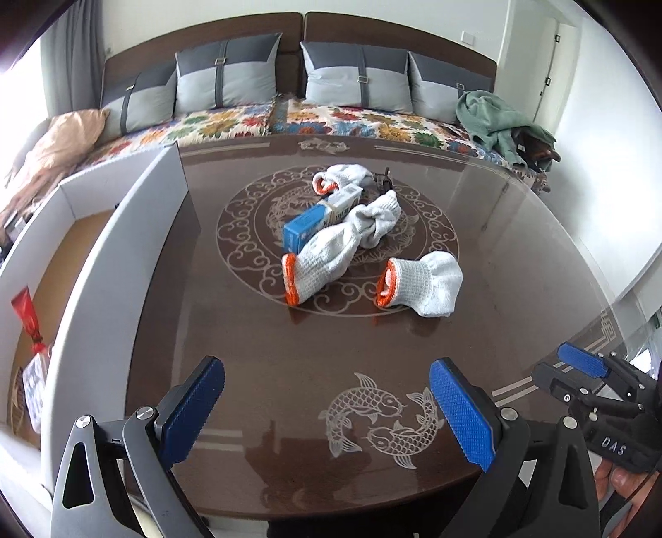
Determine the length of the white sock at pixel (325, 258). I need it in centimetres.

8.9 centimetres

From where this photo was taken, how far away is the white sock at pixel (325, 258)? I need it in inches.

10.0 inches

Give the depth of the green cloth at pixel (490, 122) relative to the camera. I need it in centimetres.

88.4 centimetres

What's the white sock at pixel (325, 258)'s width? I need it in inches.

1.9 inches

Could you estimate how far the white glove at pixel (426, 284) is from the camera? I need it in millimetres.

254 millimetres

